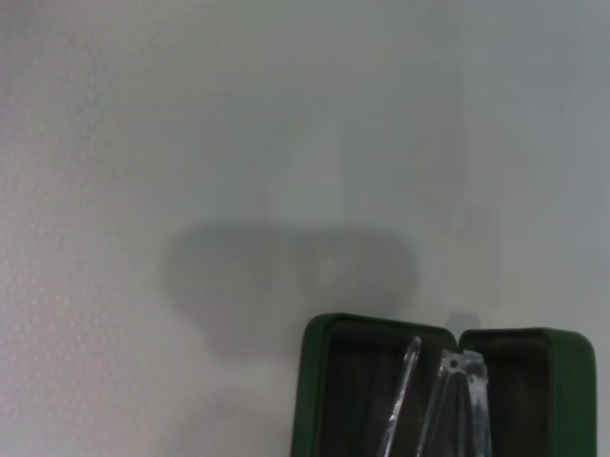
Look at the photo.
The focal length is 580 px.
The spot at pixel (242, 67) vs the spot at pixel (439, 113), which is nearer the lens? spot at pixel (242, 67)
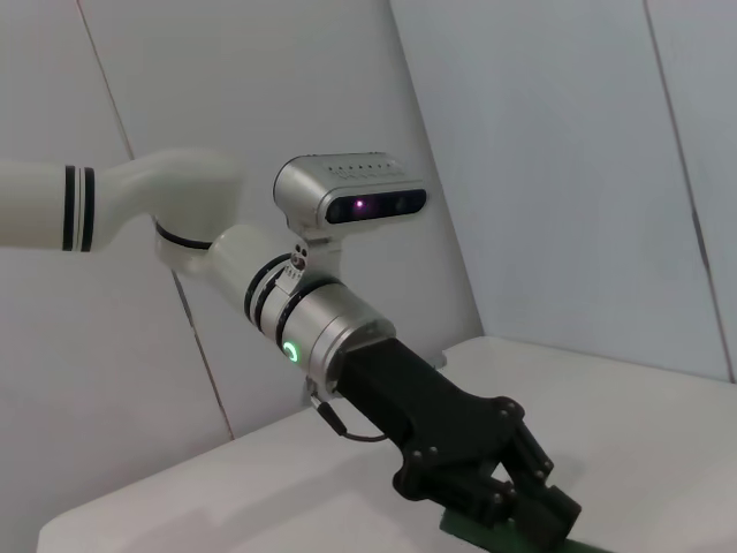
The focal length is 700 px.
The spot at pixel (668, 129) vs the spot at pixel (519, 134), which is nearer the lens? spot at pixel (668, 129)
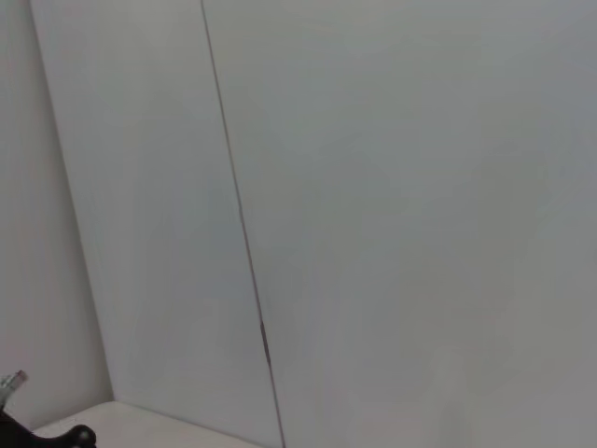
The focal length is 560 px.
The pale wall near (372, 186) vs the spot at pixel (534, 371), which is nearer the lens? spot at pixel (534, 371)
